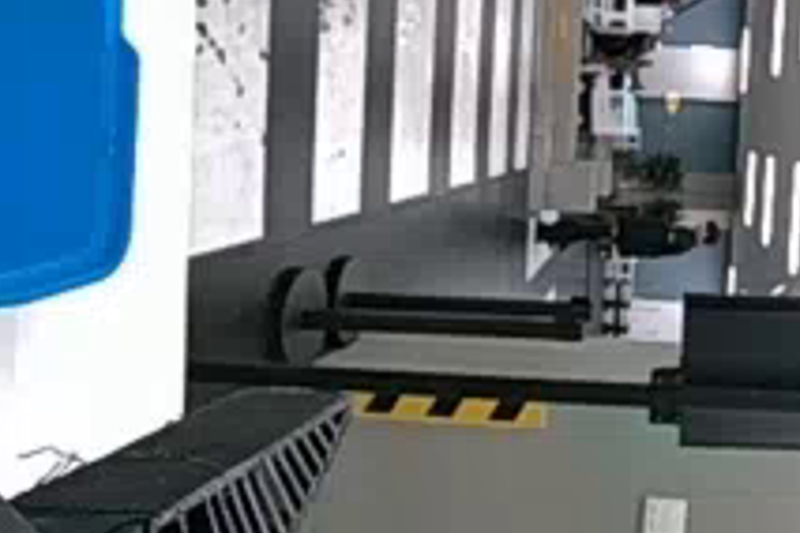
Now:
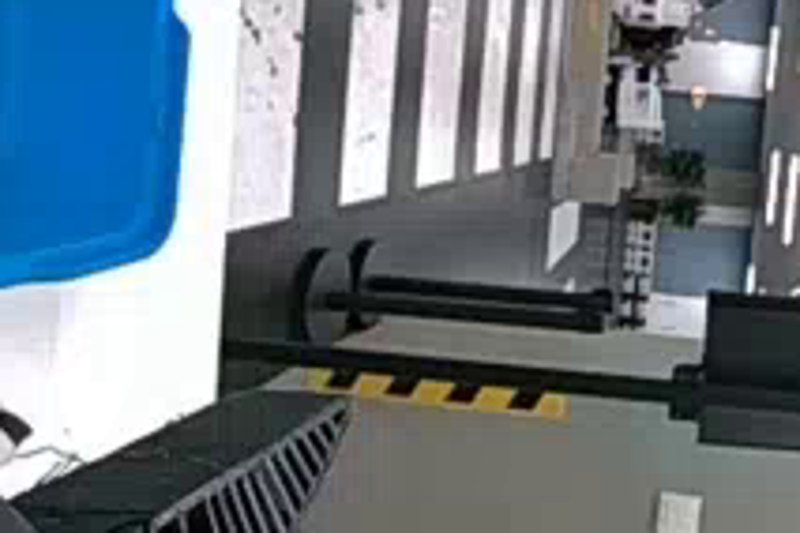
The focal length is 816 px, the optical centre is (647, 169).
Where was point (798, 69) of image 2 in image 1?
[770, 70]
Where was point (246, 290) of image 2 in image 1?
[213, 313]
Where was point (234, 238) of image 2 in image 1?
[199, 261]
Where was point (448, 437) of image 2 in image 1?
[430, 451]
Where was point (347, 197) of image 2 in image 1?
[320, 214]
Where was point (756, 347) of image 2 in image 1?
[733, 347]
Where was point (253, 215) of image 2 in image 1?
[221, 237]
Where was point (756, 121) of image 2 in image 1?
[731, 124]
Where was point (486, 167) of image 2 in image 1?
[461, 179]
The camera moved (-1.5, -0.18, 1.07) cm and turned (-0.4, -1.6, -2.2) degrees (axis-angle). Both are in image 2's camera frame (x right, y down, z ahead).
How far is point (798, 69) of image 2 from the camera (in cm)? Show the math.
Match in image 1: (770, 70)
Lens distortion: small
With the camera's turn undone = (770, 70) rotated by (0.4, 1.6, 2.2) degrees = (797, 69)
Parallax in x = 797 - 798 = -1 px, too small to triangulate
Depth: about 1074.1 cm
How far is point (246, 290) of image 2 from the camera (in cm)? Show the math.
Match in image 1: (213, 313)
Lens distortion: small
With the camera's turn undone = (213, 313) rotated by (0.4, 1.6, 2.2) degrees = (237, 289)
Parallax in x = 237 - 246 = -9 px, too small to triangulate
Depth: about 208.4 cm
